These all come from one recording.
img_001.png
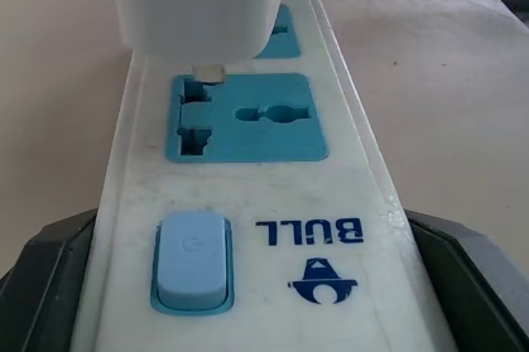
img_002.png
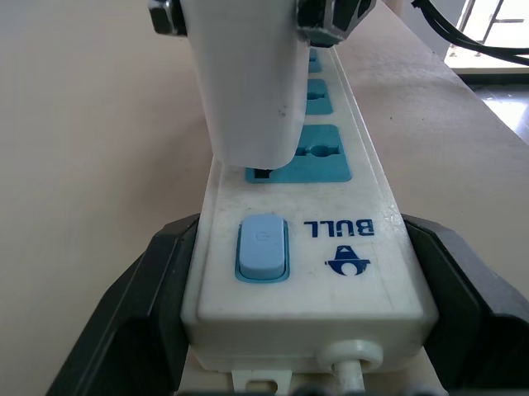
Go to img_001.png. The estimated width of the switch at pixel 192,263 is 1.3 cm.
